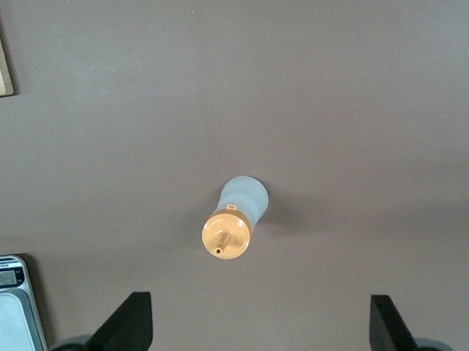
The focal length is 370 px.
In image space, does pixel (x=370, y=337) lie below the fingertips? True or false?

True.

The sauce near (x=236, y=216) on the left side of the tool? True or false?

True.

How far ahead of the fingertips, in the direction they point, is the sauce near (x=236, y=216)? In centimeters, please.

Roughly 23.9 centimeters ahead of the tips.

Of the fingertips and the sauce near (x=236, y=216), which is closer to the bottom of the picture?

The fingertips are closer to the bottom edge than the sauce near (x=236, y=216).

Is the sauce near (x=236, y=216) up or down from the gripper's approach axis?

It's down.

